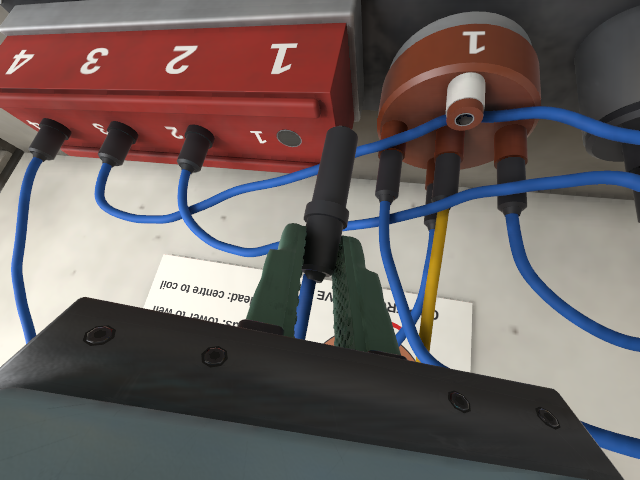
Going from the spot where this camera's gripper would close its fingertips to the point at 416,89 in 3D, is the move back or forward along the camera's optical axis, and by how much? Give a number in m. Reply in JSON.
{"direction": "forward", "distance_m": 0.033}

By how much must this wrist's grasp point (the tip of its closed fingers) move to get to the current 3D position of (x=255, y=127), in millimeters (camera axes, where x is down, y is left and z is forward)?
(-92, 50, 78)

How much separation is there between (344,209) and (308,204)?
18 mm

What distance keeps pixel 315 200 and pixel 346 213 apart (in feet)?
0.055

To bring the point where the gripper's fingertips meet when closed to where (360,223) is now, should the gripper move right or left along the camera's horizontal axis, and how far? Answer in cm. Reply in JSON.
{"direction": "right", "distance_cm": 2.9}

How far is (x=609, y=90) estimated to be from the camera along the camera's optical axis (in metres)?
0.188

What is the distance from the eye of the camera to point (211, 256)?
0.463 m

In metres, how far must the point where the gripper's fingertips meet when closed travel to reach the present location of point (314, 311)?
0.268

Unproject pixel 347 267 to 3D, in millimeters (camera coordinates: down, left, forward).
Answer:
(11, -11, 122)

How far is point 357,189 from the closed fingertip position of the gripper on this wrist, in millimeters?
325

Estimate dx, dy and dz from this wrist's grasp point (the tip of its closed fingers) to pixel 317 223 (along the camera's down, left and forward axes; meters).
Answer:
(-0.012, 0.001, -0.009)

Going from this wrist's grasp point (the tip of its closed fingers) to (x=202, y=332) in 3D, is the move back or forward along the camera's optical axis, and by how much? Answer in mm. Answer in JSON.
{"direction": "back", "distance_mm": 93}

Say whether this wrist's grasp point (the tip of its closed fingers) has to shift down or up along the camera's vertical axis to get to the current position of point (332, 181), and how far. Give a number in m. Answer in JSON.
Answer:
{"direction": "up", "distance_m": 0.033}

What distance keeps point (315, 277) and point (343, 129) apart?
0.267 feet

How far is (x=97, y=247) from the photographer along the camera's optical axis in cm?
50.6

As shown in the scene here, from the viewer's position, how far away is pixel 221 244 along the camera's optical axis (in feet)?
0.734

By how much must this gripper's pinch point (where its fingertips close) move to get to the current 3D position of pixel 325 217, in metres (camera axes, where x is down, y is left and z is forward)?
(-0.014, -0.003, -0.009)

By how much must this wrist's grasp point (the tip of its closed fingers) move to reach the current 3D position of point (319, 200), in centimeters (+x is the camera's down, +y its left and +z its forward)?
(-2.3, 0.0, -0.7)

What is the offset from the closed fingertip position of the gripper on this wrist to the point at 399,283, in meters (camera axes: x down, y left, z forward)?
(0.023, -0.048, 0.026)

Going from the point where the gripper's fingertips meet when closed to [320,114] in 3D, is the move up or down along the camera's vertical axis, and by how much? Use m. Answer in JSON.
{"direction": "up", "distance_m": 0.088}
